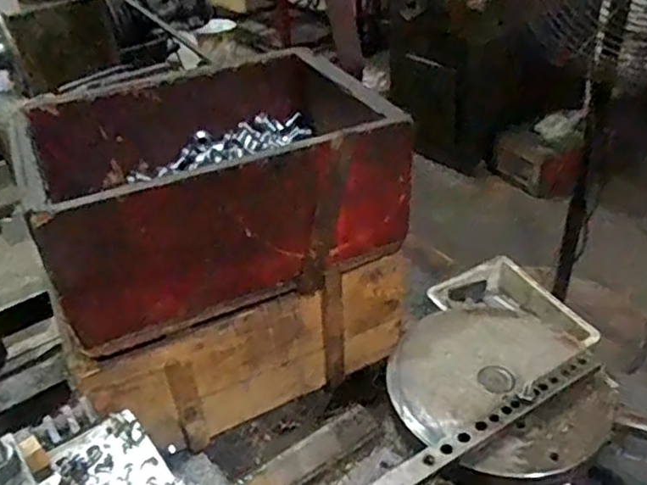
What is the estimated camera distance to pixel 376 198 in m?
0.650

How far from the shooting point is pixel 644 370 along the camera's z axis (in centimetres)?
165.0

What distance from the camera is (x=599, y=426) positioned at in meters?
0.537

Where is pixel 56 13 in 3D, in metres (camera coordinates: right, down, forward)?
(-0.472, -0.405, 1.134)

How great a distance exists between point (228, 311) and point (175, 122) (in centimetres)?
25.0

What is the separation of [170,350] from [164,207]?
0.158m

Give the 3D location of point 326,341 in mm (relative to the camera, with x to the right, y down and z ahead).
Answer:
(3, 109, 712)

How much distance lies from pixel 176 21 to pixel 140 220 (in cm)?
95.4

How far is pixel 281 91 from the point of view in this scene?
2.578 ft

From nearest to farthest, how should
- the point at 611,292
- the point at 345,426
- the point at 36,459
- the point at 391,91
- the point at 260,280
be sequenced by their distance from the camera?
the point at 36,459, the point at 345,426, the point at 260,280, the point at 611,292, the point at 391,91

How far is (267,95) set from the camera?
2.568ft

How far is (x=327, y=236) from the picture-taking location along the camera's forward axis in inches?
25.31

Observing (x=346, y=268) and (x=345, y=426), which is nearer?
(x=345, y=426)

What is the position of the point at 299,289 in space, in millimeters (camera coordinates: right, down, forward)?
(-24, 48, 655)

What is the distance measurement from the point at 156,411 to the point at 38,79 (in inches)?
31.24

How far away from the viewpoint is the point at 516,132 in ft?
8.220

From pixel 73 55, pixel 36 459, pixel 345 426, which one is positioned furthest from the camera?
pixel 73 55

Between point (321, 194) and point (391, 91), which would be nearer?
point (321, 194)

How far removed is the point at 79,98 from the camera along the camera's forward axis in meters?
0.675

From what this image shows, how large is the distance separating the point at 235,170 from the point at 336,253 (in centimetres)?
15.6

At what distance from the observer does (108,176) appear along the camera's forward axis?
745mm

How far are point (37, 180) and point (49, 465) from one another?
0.778 feet

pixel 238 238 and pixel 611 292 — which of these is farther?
pixel 611 292
